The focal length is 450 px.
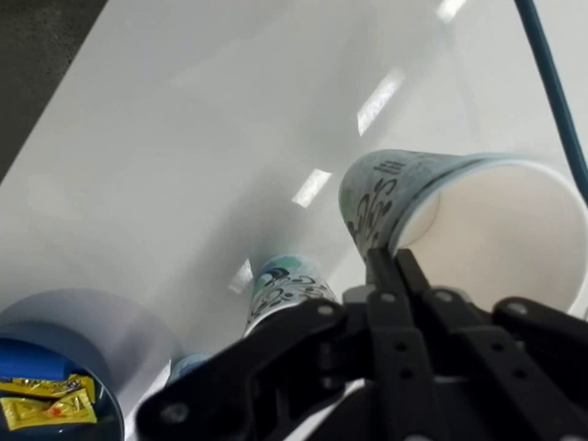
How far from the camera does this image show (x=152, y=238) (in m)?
0.382

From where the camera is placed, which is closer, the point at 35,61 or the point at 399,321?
the point at 399,321

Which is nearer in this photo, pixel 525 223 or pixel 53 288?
pixel 525 223

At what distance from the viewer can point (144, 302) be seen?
1.318 ft

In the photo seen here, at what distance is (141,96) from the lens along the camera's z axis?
343 millimetres

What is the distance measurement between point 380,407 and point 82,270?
363 mm

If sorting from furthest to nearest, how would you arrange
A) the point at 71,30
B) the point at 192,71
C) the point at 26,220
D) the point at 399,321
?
the point at 71,30 → the point at 26,220 → the point at 192,71 → the point at 399,321

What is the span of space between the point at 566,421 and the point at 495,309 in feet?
0.172

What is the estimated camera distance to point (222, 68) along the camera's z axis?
1.117ft

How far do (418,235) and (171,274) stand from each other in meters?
0.229

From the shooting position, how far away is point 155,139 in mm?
355

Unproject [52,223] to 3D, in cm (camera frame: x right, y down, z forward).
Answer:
(-19.4, 0.2, 37.1)

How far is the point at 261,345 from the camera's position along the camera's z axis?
106mm

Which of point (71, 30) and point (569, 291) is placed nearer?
point (569, 291)

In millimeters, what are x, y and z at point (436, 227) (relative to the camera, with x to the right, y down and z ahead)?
(79, 4, 245)

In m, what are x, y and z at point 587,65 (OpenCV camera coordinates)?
(0.241, -0.128, 0.361)

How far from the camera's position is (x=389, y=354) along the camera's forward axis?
0.309ft

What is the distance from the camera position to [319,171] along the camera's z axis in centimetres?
37.4

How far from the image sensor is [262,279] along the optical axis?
370mm

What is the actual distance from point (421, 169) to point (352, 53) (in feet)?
0.652

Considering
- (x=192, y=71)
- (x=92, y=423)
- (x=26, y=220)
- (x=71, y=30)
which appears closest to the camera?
(x=192, y=71)

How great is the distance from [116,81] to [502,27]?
0.976ft

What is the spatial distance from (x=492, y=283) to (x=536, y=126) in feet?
0.758
